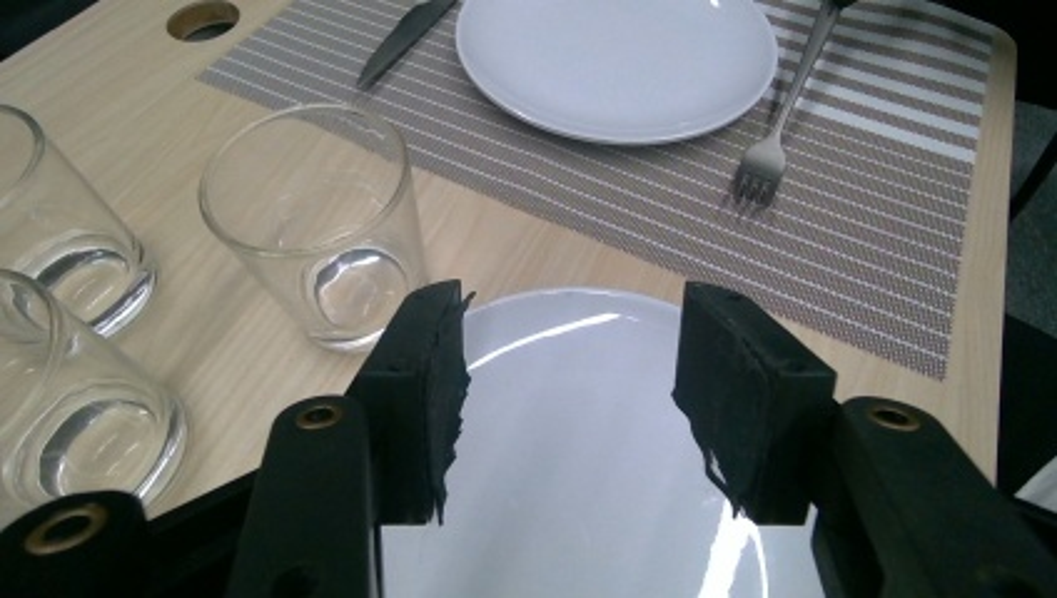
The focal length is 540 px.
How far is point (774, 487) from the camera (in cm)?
7.9
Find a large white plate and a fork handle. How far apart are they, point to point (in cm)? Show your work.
Large white plate: pixel (619, 71), depth ≈ 34.3 cm
Fork handle: pixel (816, 46), depth ≈ 33.3 cm
Gap across the image ≈ 12.1 cm
Depth gap = 34.3 - 33.3 = 1.0 cm
Total distance = sqrt(gap across the image^2 + depth gap^2) = sqrt(12.1^2 + 1.0^2) = 12.1 cm
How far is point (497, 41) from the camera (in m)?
0.348
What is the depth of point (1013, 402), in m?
0.320
